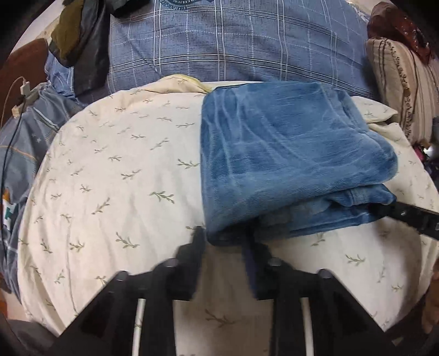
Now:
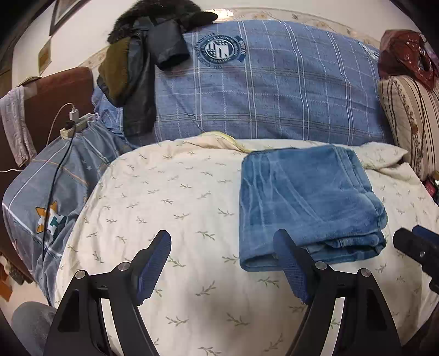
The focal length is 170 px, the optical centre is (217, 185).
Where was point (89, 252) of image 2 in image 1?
[38, 242]
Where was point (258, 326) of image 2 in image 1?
[250, 324]
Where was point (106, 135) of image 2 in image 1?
[56, 100]
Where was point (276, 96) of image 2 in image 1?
[250, 36]
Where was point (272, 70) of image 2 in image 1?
[247, 11]
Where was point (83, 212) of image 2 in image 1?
[31, 192]
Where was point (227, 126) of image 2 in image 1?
[190, 68]
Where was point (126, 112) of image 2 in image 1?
[76, 69]
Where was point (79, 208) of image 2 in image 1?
[29, 189]
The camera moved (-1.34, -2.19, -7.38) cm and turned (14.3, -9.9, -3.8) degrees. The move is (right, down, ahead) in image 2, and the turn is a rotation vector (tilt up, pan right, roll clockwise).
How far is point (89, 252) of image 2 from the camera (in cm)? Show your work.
Same point in image 1: (38, 242)
Lens distortion: too large to triangulate
Estimated depth ≈ 22.3 cm
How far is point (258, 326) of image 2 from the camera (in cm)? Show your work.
Same point in image 1: (250, 324)
Lens distortion: too large to triangulate
Estimated depth ≈ 14.2 cm
